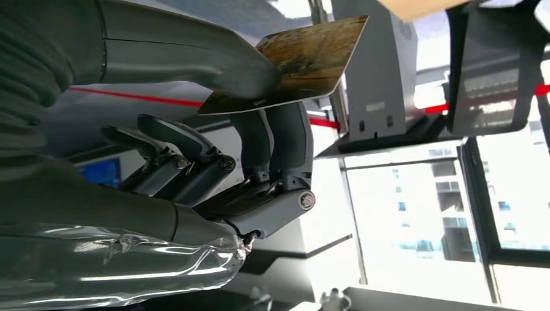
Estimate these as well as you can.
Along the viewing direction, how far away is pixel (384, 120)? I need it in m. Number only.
1.20

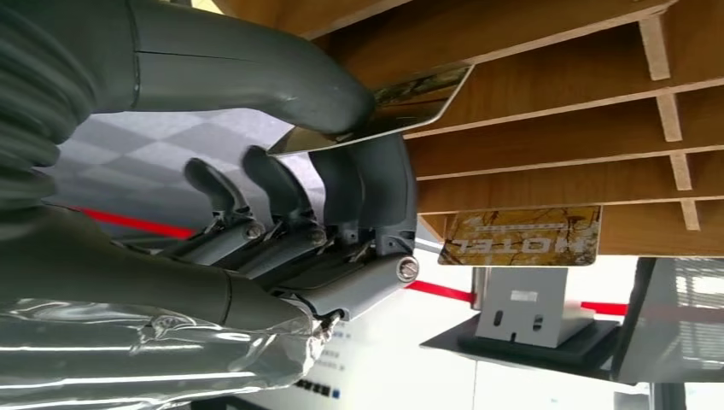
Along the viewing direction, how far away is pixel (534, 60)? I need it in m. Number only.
0.14

